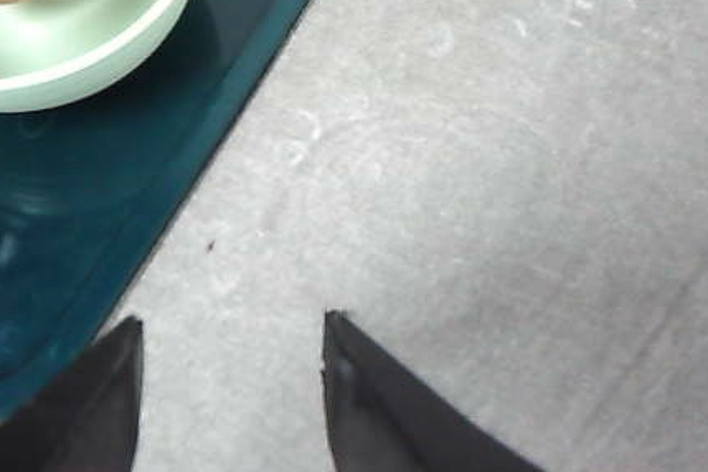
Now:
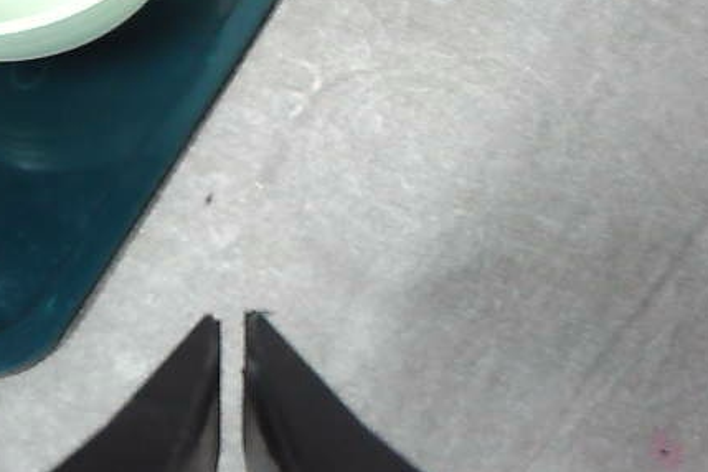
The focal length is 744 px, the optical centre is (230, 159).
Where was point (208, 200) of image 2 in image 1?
[210, 247]
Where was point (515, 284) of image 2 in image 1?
[513, 333]
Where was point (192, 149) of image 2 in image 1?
[194, 197]
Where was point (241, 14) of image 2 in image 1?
[243, 64]
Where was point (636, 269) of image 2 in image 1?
[632, 319]
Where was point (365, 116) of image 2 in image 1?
[364, 165]
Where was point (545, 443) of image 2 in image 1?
out of view
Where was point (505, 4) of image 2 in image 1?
[500, 56]
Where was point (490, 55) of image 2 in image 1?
[486, 106]
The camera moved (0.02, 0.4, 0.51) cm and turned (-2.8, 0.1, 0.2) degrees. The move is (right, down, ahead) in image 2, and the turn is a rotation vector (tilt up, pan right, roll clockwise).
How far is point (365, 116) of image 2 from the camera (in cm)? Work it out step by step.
Match in image 1: (364, 165)
Lens distortion: small
Corrected for the turn = (364, 165) rotated by (2.8, -0.1, -0.2) degrees = (363, 128)
Parallax in y = 128 - 116 = 12 px
Pixels from centre = 128 - 159 = -31 px
Depth = (focal length * move down - pixels from centre * move ahead) / parallax = (744 * 0.4 - (-31) * 0.51) / 12 = (297.6 - (-15.81)) / 12 = 313.41 / 12 = 26.1 cm
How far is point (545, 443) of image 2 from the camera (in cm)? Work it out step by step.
Match in image 1: out of view, so can't triangulate
Estimated depth ~ 22.7 cm
